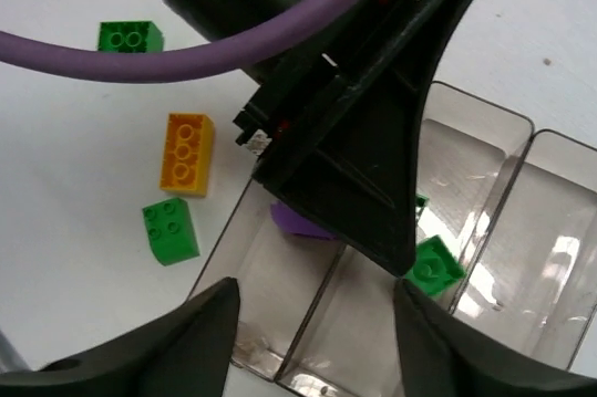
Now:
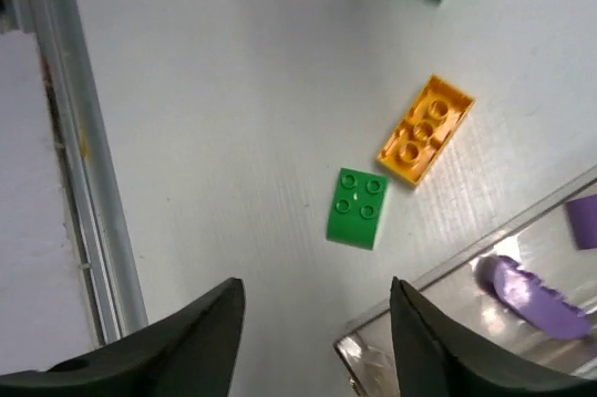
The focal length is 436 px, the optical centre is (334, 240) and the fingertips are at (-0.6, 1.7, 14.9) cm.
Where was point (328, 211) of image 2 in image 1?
[149, 245]
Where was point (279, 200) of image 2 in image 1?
[116, 258]
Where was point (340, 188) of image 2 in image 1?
[147, 223]
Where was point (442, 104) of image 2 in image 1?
[186, 128]
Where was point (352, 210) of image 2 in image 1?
[162, 232]
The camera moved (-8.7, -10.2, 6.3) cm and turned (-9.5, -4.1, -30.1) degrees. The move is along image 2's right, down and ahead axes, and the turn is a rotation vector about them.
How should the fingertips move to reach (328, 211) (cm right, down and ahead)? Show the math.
Same point in image 1: (149, 245)
Lens distortion: small
Corrected for the turn = (149, 245) rotated by (9.5, 4.1, 30.1) degrees = (220, 90)
Disparity in y = 90 - 211 = -121 px
Pixels from centre = 90 - 240 = -150 px
Depth = (focal length · move down - pixels from centre · move ahead) / disparity = (436 · (-10.2) - (-150) · 6.3) / (-121) = (-4447.2 - (-945)) / (-121) = -3502.2 / (-121) = 28.9 cm
Right of the camera = (x - centre x) · depth / focal length = (328 - 334) · 28.9 / 436 = -0.4 cm
Down from the camera = (y - centre y) · depth / focal length = (211 - 240) · 28.9 / 436 = -1.9 cm
From the fingertips = (right, down, depth) - fingertips = (-0.4, -1.9, 28.9) - (-0.6, 1.7, 14.9) = (0.2, -3.6, 14.0) cm
Between the fingers? no
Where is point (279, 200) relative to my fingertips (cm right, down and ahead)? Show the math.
Same point in image 1: (116, 258)
Lens distortion: small
Corrected for the turn = (116, 258) rotated by (9.5, 4.1, 30.1) degrees = (186, 85)
Disparity in y = 85 - 200 = -115 px
Pixels from centre = 85 - 240 = -155 px
Depth = (focal length · move down - pixels from centre · move ahead) / disparity = (436 · (-10.2) - (-155) · 6.3) / (-115) = (-4447.2 - (-976.5)) / (-115) = -3470.7 / (-115) = 30.2 cm
Right of the camera = (x - centre x) · depth / focal length = (279 - 334) · 30.2 / 436 = -3.8 cm
Down from the camera = (y - centre y) · depth / focal length = (200 - 240) · 30.2 / 436 = -2.8 cm
From the fingertips = (right, down, depth) - fingertips = (-3.8, -2.8, 30.2) - (-0.6, 1.7, 14.9) = (-3.2, -4.5, 15.3) cm
Between the fingers? no
